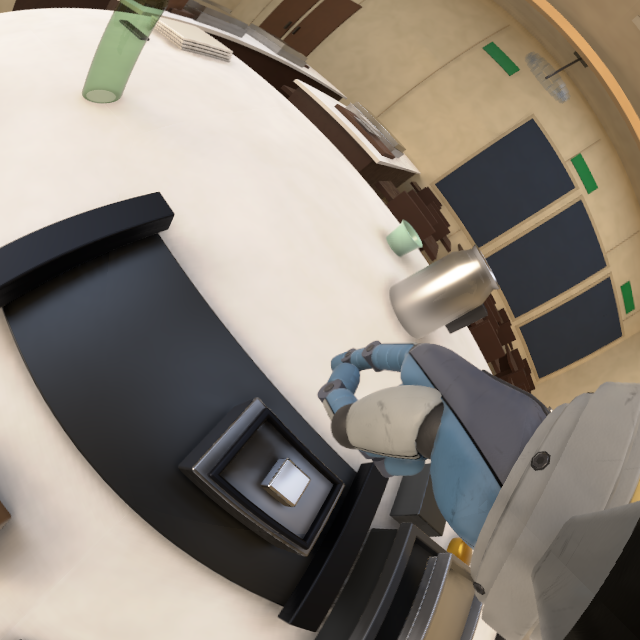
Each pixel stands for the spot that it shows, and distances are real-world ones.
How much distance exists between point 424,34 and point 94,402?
518.3cm

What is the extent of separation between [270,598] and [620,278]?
5685mm

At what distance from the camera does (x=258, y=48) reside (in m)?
1.358

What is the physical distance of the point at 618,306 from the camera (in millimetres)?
2683

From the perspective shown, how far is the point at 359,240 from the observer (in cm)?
48.0

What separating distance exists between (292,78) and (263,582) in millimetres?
3264

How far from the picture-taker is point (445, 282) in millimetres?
387

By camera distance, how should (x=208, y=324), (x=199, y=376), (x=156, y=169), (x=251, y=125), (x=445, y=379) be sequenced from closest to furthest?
(x=445, y=379) < (x=199, y=376) < (x=208, y=324) < (x=156, y=169) < (x=251, y=125)

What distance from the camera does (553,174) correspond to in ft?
8.325

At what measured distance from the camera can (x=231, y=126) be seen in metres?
0.370

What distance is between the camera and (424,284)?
1.351 ft

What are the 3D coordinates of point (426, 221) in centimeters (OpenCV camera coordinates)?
(73.6, -68.1, 170.6)

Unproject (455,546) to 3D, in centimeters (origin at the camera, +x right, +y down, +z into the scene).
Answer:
(19.9, 33.3, 26.8)

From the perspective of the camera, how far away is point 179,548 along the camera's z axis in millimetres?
105

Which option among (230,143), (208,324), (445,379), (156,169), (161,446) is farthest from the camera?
(230,143)

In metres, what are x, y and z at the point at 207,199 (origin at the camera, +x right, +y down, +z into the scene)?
(-0.124, -0.133, 0.264)

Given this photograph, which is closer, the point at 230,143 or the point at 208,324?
the point at 208,324

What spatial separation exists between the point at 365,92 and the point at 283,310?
4.690 m

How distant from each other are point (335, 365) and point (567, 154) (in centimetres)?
485.2

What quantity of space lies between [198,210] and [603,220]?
17.061 ft

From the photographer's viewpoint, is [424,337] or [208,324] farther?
[424,337]

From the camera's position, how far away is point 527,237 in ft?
10.475

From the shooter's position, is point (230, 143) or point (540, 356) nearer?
point (230, 143)
